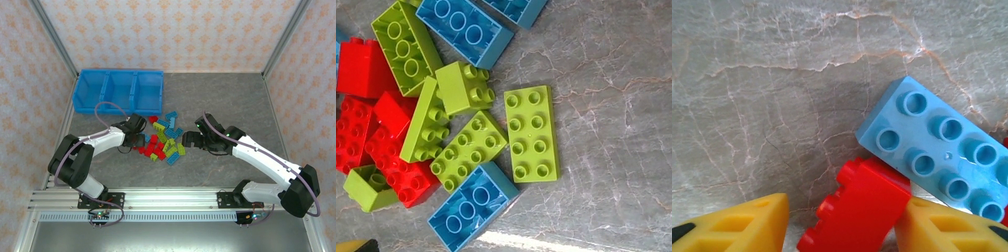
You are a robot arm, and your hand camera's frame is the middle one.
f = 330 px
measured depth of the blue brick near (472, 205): 0.228 m
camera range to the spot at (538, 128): 0.215 m
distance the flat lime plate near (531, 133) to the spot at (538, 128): 0.008 m
